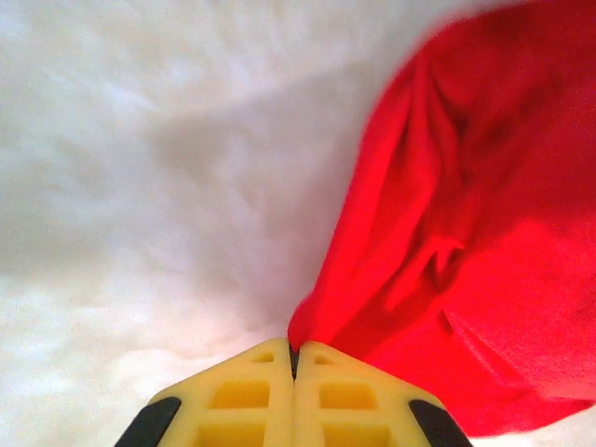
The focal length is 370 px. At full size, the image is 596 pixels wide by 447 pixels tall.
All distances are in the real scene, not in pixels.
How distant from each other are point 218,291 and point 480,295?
0.145 metres

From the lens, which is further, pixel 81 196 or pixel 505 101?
pixel 505 101

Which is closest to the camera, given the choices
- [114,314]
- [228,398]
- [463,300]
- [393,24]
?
[228,398]

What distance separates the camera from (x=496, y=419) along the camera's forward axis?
0.678 ft

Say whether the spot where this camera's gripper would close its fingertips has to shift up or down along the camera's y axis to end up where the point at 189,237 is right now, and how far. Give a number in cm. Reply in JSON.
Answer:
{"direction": "up", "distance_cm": 2.9}

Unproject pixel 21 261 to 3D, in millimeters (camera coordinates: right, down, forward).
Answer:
(-129, 17, 174)

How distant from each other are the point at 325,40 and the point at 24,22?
16.4cm

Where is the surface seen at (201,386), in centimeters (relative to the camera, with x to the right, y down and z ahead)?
(-1.7, 3.0, 6.8)

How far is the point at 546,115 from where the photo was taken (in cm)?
21.9

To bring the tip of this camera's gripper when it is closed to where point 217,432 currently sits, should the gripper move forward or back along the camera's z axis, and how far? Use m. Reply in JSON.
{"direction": "back", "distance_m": 0.033}

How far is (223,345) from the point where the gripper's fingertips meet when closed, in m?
0.102

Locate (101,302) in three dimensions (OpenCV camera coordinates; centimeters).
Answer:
(-9.3, 3.7, 17.8)

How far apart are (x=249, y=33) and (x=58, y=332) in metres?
0.190

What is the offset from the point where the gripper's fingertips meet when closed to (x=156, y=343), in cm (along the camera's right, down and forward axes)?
(-6.7, 2.3, 8.6)

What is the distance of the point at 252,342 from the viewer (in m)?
0.189

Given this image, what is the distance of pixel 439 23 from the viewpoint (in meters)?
0.242

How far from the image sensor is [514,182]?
21.4 centimetres

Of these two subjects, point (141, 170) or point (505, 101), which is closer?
point (141, 170)

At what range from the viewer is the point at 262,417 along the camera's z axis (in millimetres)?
62

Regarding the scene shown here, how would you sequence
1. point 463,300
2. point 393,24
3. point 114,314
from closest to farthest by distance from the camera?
point 114,314 < point 463,300 < point 393,24

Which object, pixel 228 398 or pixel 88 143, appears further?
pixel 88 143

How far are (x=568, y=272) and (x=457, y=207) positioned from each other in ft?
0.221

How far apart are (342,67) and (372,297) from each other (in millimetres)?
139

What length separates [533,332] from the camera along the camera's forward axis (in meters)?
0.200

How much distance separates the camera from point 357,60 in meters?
0.226

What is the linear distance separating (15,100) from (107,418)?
0.538ft

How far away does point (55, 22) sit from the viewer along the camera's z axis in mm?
193
